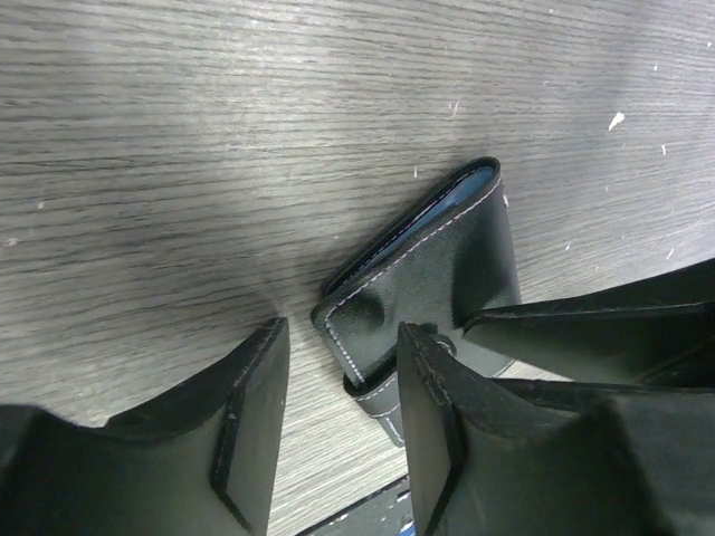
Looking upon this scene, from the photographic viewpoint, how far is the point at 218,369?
0.100m

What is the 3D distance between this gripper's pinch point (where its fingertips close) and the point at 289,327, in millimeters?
16

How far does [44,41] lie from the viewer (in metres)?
0.082

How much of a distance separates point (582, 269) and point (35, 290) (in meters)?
0.257

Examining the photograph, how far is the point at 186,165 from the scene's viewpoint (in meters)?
0.108

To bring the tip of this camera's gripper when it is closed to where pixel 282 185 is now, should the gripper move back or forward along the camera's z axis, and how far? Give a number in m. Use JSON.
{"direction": "back", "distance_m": 0.023}

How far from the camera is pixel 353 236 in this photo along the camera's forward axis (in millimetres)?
150

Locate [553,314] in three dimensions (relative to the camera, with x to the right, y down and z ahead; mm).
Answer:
(64, 15, 159)

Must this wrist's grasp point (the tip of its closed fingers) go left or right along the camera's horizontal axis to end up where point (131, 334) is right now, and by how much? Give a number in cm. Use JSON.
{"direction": "left", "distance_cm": 5.1}

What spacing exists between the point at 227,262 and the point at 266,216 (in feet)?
0.053

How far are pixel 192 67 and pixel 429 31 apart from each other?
0.216 feet

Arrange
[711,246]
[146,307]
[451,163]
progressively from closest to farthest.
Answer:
[146,307]
[451,163]
[711,246]

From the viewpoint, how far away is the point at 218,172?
0.114 metres

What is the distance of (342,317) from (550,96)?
111 mm

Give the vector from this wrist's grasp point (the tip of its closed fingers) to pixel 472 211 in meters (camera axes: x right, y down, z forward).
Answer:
(0.043, -0.037, 0.009)

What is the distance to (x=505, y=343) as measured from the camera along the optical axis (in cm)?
17.8

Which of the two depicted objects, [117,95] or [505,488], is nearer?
[505,488]

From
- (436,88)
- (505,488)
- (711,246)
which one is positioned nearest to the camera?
(505,488)

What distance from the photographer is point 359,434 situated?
0.213 metres

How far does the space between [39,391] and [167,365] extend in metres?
0.030

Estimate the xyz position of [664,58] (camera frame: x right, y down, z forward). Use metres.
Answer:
(0.133, -0.091, 0.210)

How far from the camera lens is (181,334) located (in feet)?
0.425

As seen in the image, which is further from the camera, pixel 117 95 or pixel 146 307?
pixel 146 307

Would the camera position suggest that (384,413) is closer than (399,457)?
Yes

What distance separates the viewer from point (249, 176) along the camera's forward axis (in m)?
0.119

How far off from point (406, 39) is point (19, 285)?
0.357 ft

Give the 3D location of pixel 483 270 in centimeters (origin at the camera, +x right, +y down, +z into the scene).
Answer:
(4.5, 0.1, 17.5)
